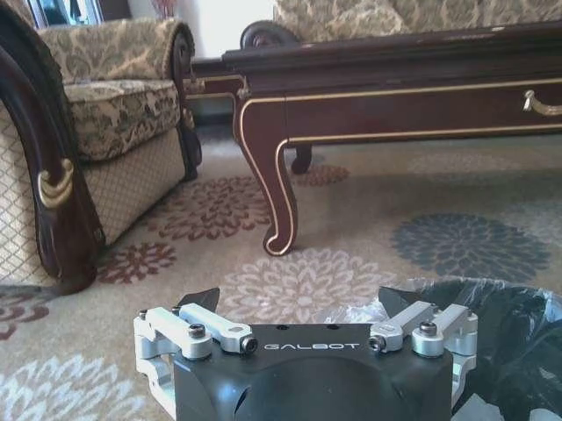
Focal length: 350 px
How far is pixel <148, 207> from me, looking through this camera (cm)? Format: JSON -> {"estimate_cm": 121.0}
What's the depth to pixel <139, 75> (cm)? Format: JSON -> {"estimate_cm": 128.4}
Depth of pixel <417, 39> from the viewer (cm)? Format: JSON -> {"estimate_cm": 65.7}
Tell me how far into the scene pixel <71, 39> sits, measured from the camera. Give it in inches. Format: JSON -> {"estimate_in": 53.8}
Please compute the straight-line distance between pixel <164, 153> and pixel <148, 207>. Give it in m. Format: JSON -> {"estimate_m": 0.228}
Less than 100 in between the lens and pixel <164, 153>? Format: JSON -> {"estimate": true}
